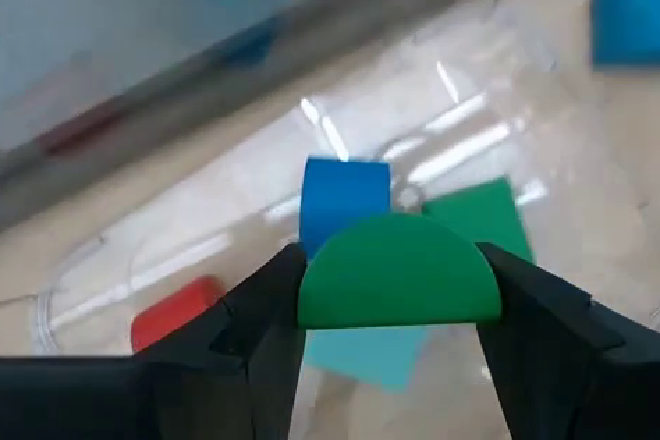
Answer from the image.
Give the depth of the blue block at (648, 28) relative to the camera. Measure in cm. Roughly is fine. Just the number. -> 16
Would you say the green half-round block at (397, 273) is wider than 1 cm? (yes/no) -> yes
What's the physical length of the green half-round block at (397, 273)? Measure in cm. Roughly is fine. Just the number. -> 3
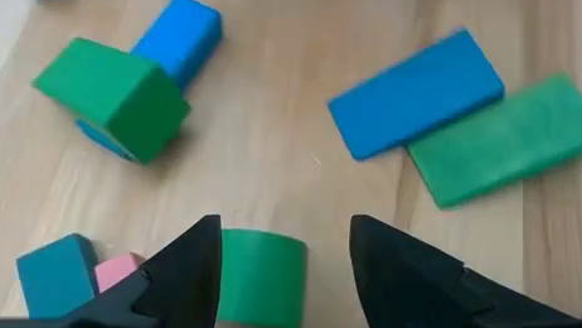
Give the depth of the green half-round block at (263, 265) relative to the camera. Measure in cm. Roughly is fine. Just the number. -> 14
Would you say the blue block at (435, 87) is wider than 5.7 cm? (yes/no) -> no
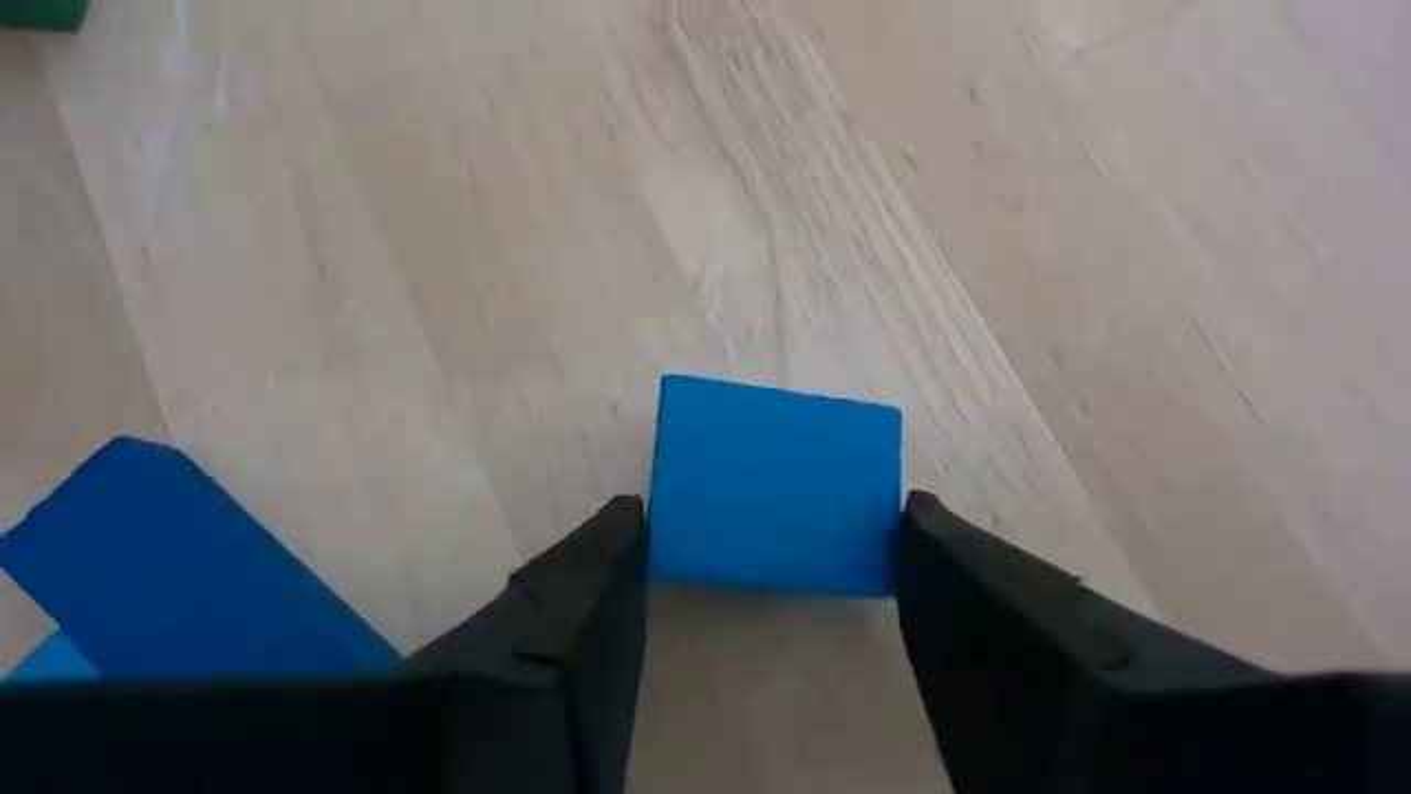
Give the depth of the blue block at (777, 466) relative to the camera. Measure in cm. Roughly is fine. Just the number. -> 10
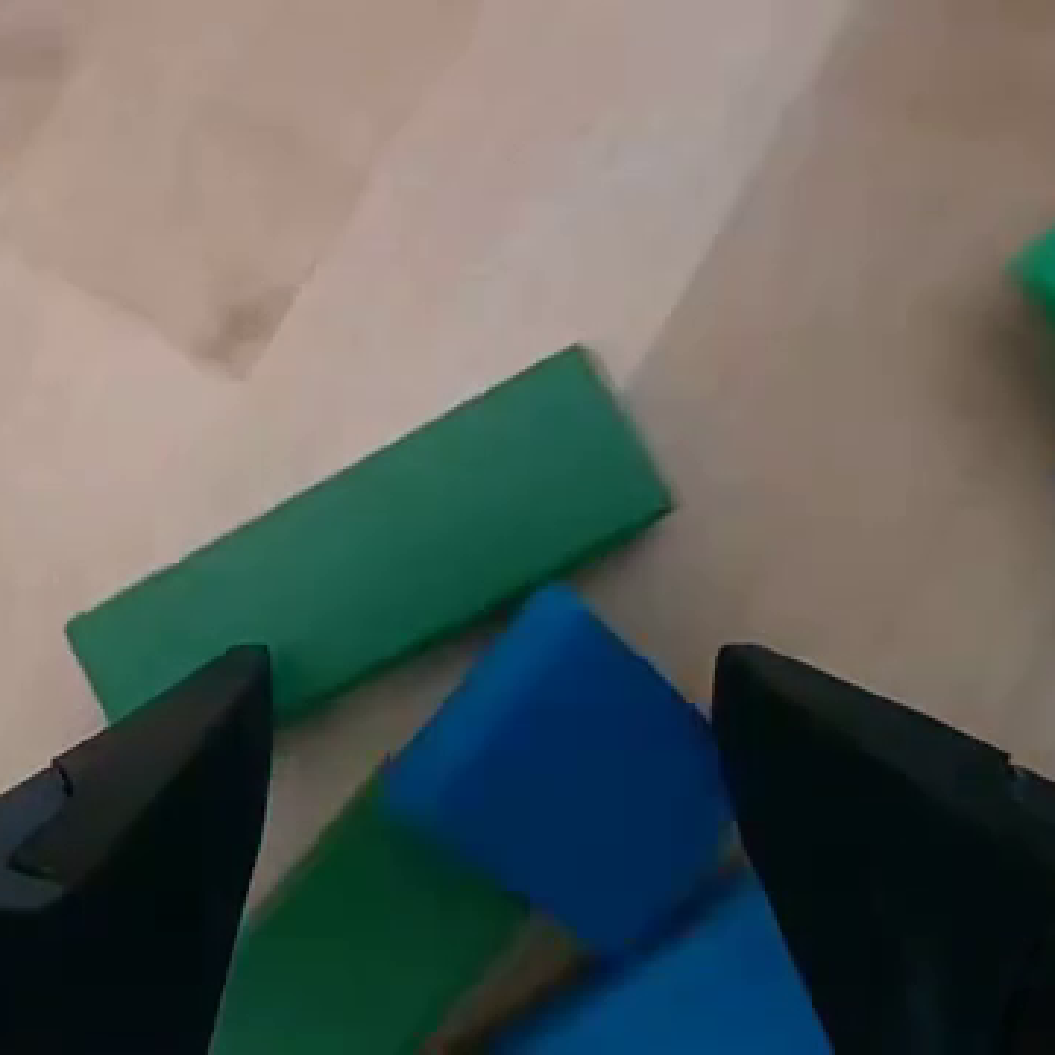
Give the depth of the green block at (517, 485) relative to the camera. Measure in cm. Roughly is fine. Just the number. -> 12
